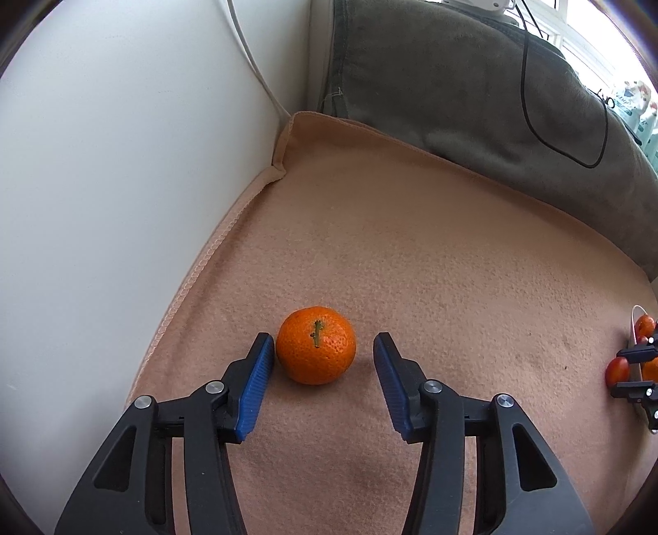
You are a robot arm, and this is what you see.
Camera distance of the spot at pixel <181, 208>? A rough figure will do. Write numbers in words.

Eleven centimetres

Camera distance of the spot at pixel <230, 425>? A rough figure will do. Write numbers in words.

Six centimetres

Camera distance of the spot at pixel <302, 403>? A rough figure will do. Write numbers in words.

Eleven centimetres

Camera distance of the spot at pixel <355, 104>? A rough figure will do. Write numbers in words.

Twenty-two centimetres

Camera distance of the spot at pixel <398, 257>? A rough figure will do. Write numbers in words.

Seventeen centimetres

Camera distance of the spot at pixel <389, 258>? A rough figure will do. Write numbers in words.

Seventeen centimetres

